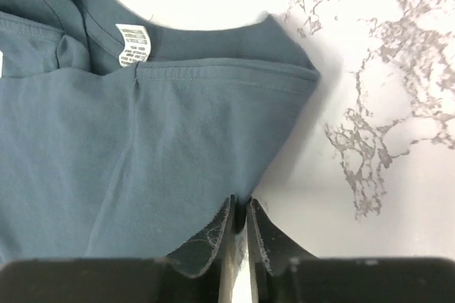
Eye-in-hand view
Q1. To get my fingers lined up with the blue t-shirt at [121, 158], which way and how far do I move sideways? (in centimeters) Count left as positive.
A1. 7.4

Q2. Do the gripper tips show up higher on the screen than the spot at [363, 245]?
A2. yes

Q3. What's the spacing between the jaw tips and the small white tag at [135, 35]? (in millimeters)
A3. 129

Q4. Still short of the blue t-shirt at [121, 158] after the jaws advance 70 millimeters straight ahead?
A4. no

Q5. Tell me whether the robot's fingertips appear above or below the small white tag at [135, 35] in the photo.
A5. below

